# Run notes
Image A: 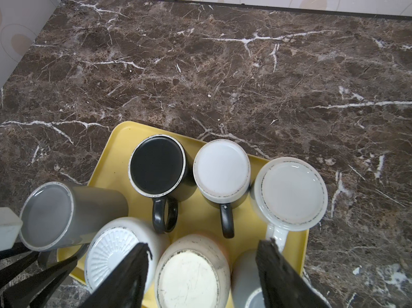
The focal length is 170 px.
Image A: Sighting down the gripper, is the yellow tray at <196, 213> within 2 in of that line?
no
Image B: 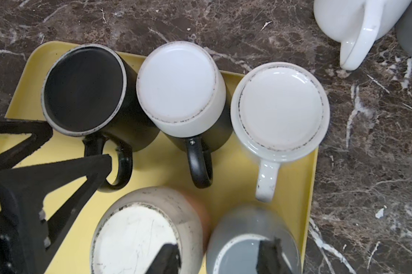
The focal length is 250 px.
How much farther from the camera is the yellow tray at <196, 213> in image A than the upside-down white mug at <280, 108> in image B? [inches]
3.5 in
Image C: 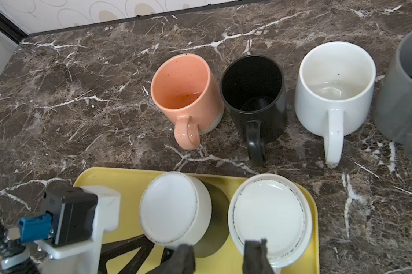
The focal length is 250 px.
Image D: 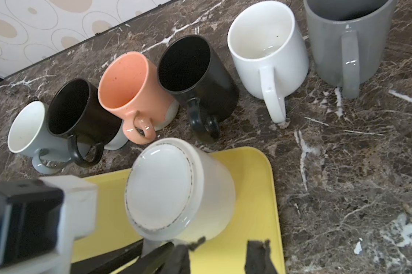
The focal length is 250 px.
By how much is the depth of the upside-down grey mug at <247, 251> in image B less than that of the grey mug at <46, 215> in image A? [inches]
2.0 in
